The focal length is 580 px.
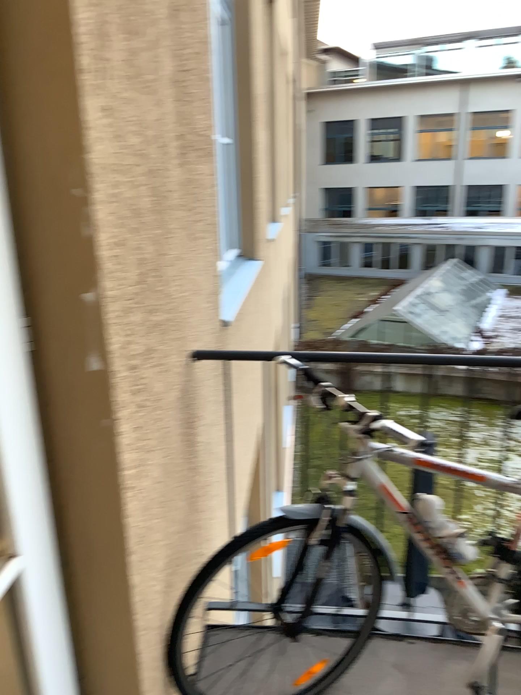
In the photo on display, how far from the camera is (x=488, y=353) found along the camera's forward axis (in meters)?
1.79

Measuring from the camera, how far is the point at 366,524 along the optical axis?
171 centimetres

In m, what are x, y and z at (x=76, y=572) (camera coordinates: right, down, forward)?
(-0.40, 0.51, 1.26)

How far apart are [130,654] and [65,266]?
89cm

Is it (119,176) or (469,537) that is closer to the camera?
(119,176)

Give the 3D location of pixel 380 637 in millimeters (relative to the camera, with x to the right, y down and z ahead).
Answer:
(419, 1036, 2002)

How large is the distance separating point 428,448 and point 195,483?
0.78m

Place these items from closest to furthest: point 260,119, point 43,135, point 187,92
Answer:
1. point 43,135
2. point 187,92
3. point 260,119

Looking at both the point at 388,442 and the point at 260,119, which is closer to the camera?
the point at 388,442

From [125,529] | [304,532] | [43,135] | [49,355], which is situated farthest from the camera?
[304,532]

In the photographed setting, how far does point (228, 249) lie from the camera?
383cm

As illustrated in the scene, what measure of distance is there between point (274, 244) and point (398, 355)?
9.26 feet

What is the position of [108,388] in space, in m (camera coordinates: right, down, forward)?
(-0.29, 0.09, 1.13)

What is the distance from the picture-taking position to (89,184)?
40.1 inches

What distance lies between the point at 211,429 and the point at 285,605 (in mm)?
707

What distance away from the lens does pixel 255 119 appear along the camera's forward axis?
415cm

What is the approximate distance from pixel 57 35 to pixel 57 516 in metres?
0.92

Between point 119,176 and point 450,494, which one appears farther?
point 450,494

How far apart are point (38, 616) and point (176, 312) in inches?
32.9

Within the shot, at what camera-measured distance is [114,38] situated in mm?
1105

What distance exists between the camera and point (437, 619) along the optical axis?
6.41 ft

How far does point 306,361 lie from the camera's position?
6.04ft

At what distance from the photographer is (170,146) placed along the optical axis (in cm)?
155
